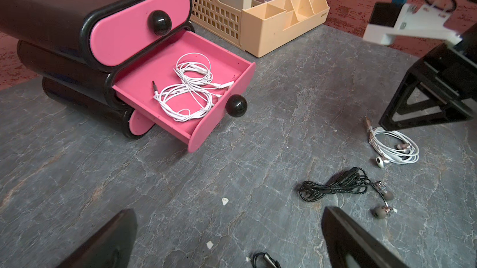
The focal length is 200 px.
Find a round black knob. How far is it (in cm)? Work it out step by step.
Position in the image: (159, 18)
Edges: (148, 23), (171, 23)
Apparent size = 171 − 148 = 23 px
True size ≈ 2.9 cm
Distance from the camera = focal length × true size ÷ apparent size = 200 × 2.9 ÷ 23 = 25.2 cm
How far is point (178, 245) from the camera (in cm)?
22.1
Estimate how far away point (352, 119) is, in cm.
35.5
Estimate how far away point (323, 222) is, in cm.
9.6
